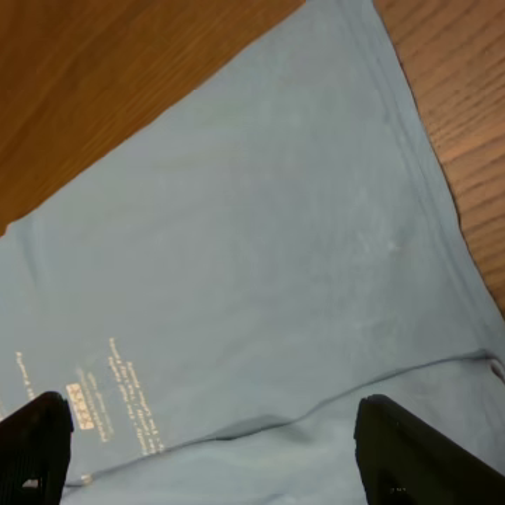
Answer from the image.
Query: Does the ray from the fingers go within 0.03 meters of the fabric at (239, 278)?
Result: No
Query: Looking down the gripper's axis, how far ahead of the tips is the fabric at (239, 278)? No need to be exact.
Result: Approximately 0.20 meters
